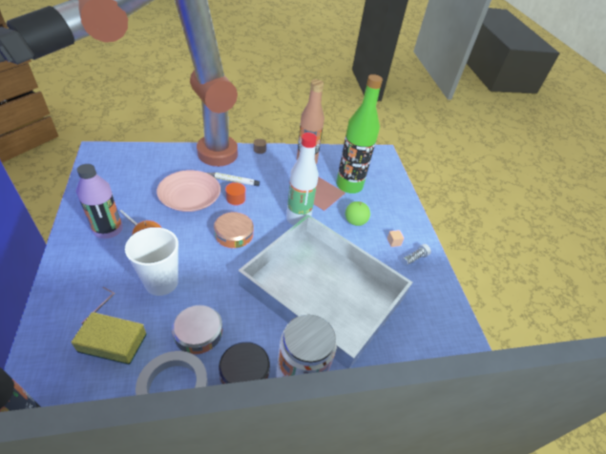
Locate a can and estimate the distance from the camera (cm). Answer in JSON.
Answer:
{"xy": [197, 329], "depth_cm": 72.3}

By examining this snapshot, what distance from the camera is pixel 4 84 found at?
1.78 meters

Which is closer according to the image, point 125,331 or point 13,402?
point 13,402

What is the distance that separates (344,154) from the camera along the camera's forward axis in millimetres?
1005

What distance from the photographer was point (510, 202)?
6.965ft

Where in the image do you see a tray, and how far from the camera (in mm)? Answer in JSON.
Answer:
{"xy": [325, 284], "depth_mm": 854}

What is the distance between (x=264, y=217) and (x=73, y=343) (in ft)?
1.50

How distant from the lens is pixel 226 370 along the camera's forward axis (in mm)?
677

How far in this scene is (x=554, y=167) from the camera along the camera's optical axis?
2404 mm

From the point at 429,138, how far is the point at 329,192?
64.62 inches

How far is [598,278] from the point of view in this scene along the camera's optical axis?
180.6 cm

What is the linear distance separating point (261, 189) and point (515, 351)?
0.78m

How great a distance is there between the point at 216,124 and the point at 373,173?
439 mm

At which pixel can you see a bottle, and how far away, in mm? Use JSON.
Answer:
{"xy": [97, 203], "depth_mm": 817}

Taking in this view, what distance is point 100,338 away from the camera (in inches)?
27.42

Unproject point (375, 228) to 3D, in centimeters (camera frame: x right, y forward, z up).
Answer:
(17.9, 98.8, -0.4)

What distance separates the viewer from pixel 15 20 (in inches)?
28.53

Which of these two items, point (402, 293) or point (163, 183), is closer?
point (402, 293)

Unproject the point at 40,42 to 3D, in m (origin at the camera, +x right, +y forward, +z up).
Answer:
(-0.450, 0.741, 0.318)
